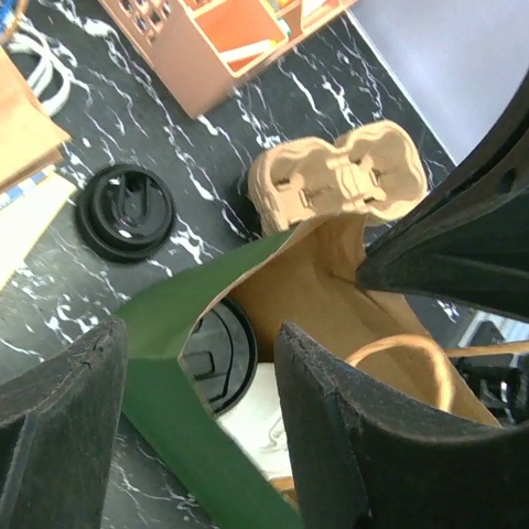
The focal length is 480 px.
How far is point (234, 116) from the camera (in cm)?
51.5
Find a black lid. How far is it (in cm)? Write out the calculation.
Pixel: (126, 209)
Endpoints: (90, 247), (159, 178)
Apparent size = √((159 − 90)² + (247 − 178)²) = 98 px
Physical size ≈ 8.7 cm
Depth = focal length × physical size / apparent size = 480 × 8.7 / 98 = 42.6 cm
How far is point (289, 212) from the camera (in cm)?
49.6
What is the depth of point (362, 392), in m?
0.085
